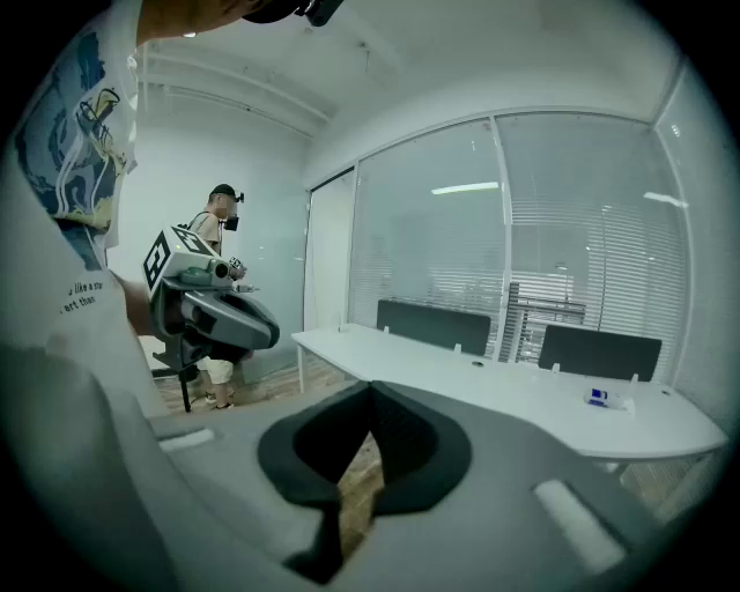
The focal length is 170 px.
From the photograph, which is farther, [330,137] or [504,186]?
[330,137]

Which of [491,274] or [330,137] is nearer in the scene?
[491,274]

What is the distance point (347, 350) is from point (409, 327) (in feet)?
1.521

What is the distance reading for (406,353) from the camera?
0.935 meters

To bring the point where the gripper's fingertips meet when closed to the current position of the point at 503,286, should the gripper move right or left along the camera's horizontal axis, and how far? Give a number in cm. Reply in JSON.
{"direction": "right", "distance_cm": 72.9}

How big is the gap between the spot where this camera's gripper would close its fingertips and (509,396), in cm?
75.0

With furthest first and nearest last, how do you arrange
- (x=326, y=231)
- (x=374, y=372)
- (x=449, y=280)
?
1. (x=326, y=231)
2. (x=449, y=280)
3. (x=374, y=372)

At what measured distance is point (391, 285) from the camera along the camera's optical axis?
1.291 meters

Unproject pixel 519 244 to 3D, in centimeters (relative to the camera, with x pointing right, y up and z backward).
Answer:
(81.2, 27.0, -76.4)

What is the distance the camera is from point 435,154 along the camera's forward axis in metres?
1.035

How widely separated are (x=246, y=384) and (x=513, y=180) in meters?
2.752

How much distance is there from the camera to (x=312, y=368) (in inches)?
78.70

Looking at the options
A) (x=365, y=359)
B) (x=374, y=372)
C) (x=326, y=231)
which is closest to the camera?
(x=374, y=372)

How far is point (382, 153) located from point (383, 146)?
64mm

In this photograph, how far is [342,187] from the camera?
1687mm

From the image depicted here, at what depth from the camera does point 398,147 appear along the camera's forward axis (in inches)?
48.40

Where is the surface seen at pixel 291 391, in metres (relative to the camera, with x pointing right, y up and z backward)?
(-0.779, -0.963, -1.510)

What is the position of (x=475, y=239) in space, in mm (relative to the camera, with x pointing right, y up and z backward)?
(616, 318, -912)

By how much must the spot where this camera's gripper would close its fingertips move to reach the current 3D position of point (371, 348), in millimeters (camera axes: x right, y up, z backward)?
(12, -263, -877)

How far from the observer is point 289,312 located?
2146 mm

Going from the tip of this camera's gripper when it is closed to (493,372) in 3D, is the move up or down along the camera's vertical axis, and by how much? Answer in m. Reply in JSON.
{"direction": "down", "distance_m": 0.327}

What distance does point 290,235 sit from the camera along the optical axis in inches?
82.10

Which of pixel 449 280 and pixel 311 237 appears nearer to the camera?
pixel 449 280

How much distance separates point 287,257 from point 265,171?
119.3 centimetres

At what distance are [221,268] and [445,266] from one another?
3.551 feet

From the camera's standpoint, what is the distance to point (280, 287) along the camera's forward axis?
205.1 centimetres

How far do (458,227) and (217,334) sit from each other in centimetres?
117.6
